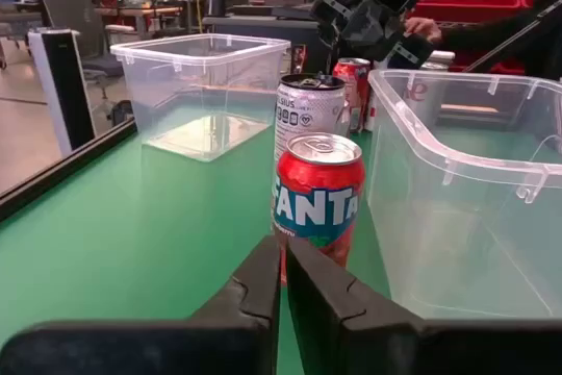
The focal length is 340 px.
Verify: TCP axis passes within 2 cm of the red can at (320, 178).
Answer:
nope
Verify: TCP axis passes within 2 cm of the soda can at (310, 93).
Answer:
nope
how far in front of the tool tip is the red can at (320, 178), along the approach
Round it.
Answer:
11 cm ahead.
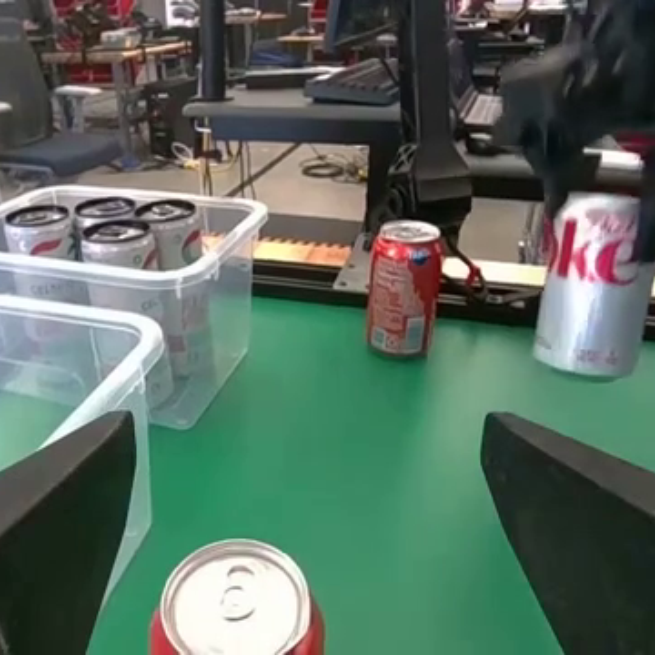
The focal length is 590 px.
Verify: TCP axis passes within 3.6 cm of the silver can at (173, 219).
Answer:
nope
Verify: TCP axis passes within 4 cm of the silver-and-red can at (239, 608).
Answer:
nope
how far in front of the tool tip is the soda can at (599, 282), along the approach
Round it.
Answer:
28 cm ahead.
